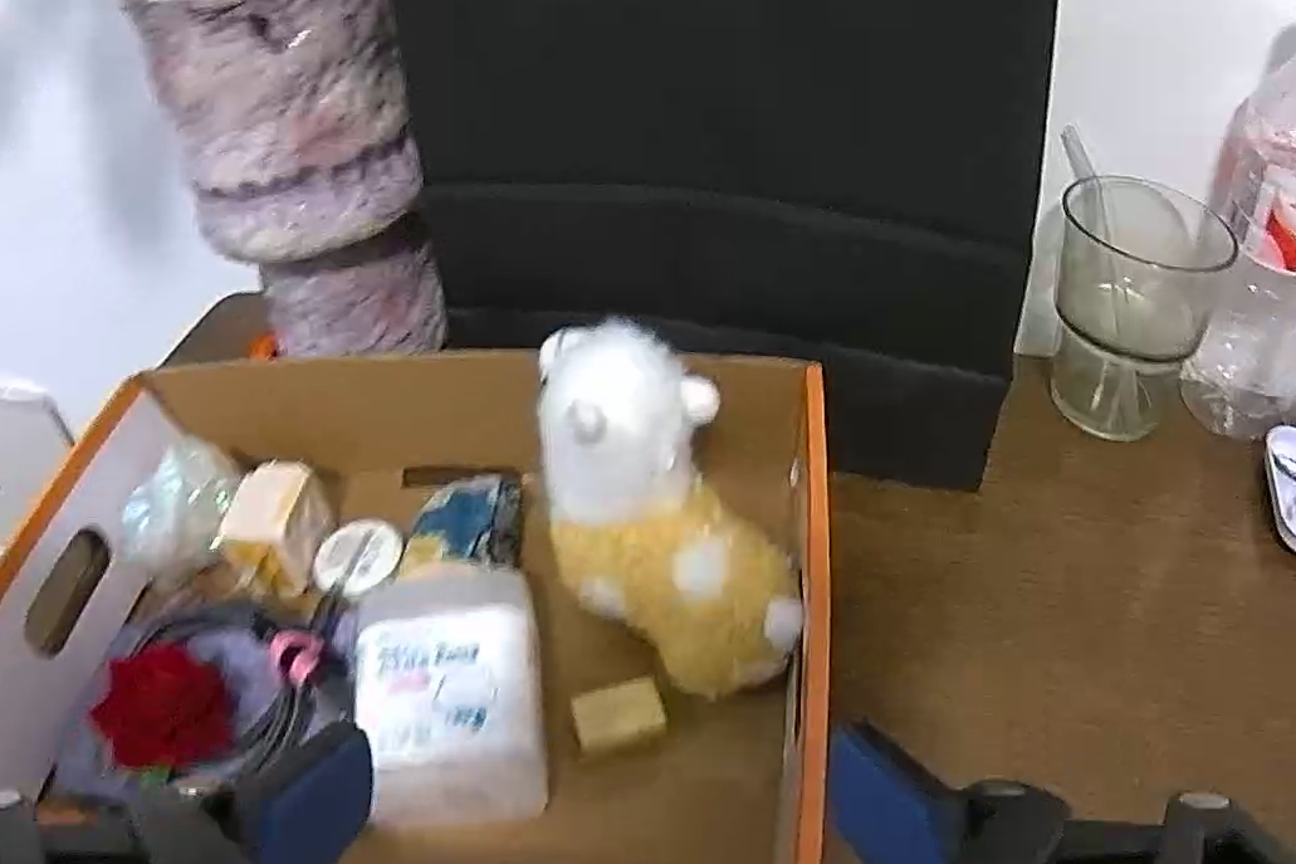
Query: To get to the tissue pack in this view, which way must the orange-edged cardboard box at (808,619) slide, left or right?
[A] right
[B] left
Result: B
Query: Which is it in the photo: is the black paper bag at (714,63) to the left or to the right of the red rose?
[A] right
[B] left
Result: A
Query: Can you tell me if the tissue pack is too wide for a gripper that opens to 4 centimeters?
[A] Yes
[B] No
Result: A
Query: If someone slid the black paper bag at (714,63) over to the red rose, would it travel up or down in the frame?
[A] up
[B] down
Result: B
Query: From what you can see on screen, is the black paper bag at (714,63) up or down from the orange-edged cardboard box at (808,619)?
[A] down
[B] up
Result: B
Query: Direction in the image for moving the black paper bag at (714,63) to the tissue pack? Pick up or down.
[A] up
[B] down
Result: B
